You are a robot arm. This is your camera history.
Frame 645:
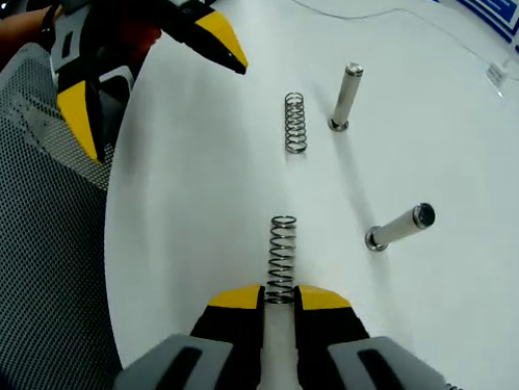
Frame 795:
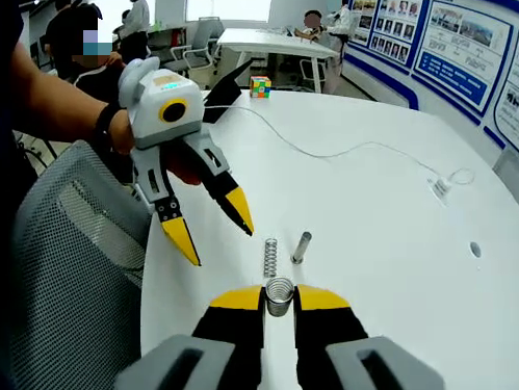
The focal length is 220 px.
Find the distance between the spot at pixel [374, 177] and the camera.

40.8 cm

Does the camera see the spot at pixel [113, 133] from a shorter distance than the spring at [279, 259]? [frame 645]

No

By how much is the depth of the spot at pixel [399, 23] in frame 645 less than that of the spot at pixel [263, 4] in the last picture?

274.8 cm

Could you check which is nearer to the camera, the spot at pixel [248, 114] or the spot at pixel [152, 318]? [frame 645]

The spot at pixel [152, 318]

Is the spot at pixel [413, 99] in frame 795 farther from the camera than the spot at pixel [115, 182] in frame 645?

Yes

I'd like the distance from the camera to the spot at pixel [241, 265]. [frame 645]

12.9 cm

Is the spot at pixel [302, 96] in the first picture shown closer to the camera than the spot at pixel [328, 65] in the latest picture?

Yes

